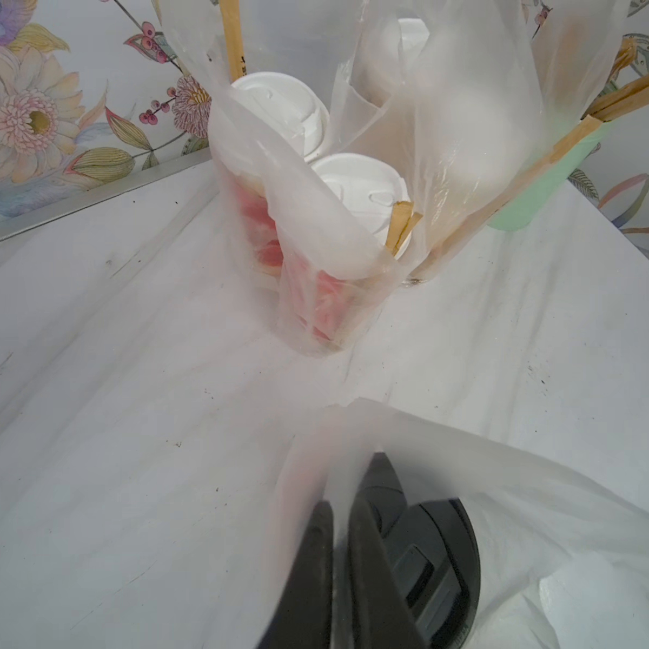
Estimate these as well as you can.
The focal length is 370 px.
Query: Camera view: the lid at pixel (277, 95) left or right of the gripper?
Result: Left.
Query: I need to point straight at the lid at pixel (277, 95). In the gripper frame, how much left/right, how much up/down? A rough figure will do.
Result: Left 2 inches, then up 4 inches.
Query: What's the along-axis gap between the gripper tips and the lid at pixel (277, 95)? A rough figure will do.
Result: 9 inches.
